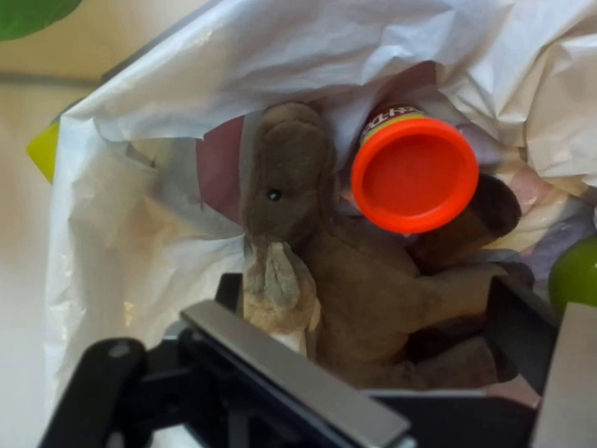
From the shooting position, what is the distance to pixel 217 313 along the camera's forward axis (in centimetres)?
11.4

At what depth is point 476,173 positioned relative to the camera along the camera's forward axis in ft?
0.62

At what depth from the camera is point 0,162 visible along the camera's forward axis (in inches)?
10.17

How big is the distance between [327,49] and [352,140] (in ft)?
0.16

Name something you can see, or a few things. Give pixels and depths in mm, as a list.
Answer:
- brown moose toy (365, 286): 227 mm
- open plastic bag (92, 249): 185 mm
- orange lid (414, 175): 192 mm

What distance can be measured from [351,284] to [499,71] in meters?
0.11

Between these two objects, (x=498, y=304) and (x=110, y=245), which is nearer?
(x=498, y=304)

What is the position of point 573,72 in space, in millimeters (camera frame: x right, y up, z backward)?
(102, 56, -174)

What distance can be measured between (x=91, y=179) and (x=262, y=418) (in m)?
0.12

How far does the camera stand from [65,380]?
18.6 cm

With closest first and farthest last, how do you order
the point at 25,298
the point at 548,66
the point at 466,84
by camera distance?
1. the point at 548,66
2. the point at 466,84
3. the point at 25,298

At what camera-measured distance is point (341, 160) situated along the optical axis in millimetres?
226

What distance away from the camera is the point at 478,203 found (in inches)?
8.64

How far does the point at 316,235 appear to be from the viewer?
0.21 meters

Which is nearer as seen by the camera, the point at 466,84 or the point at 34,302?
the point at 466,84

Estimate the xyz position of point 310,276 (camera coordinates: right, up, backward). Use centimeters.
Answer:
(0.5, -2.4, -20.9)

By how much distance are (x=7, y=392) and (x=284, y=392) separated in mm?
388

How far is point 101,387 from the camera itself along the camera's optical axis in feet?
0.28
